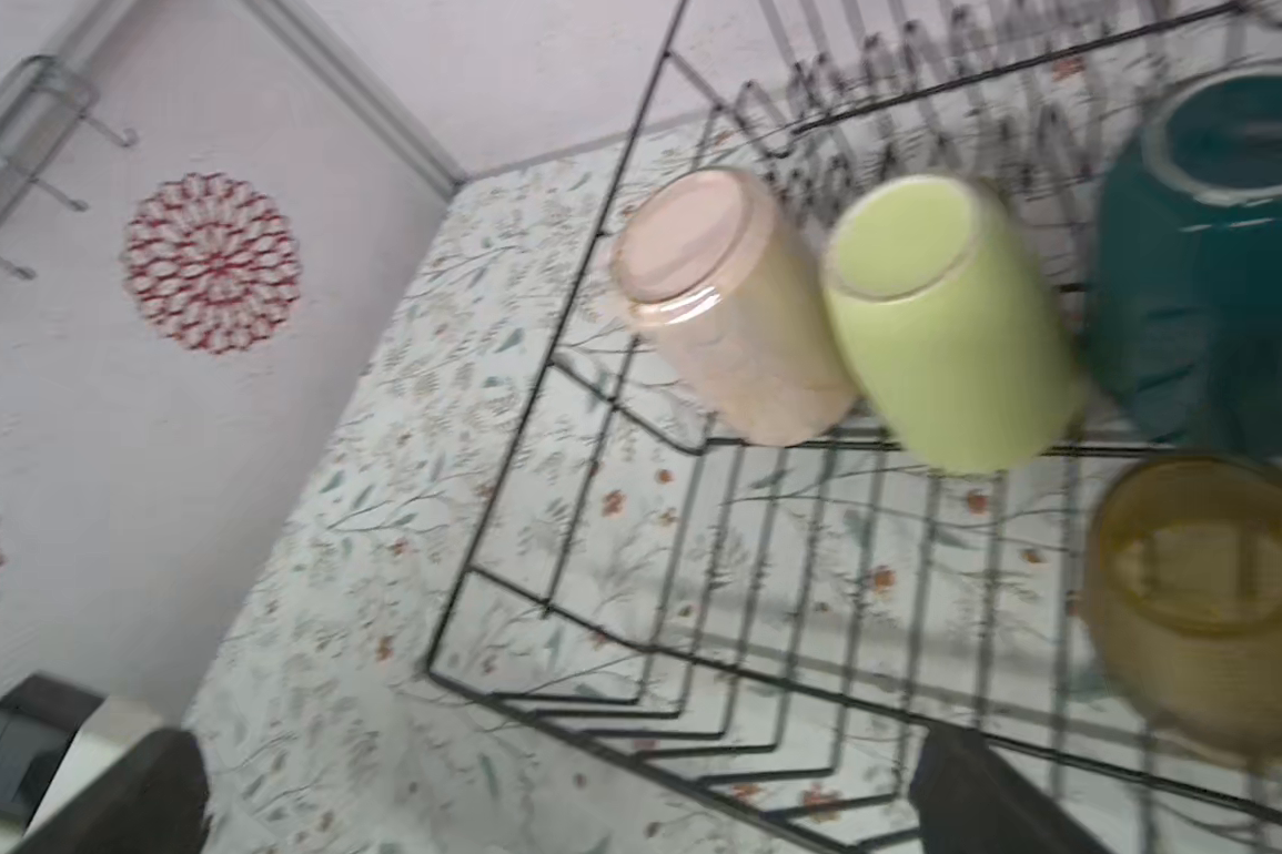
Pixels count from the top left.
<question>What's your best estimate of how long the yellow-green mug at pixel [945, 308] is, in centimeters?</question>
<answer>12.0 cm.</answer>
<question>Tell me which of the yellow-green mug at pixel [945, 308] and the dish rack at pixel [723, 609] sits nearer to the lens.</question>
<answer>The yellow-green mug.</answer>
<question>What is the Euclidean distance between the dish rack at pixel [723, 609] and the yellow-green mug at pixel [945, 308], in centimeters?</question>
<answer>19.9 cm.</answer>
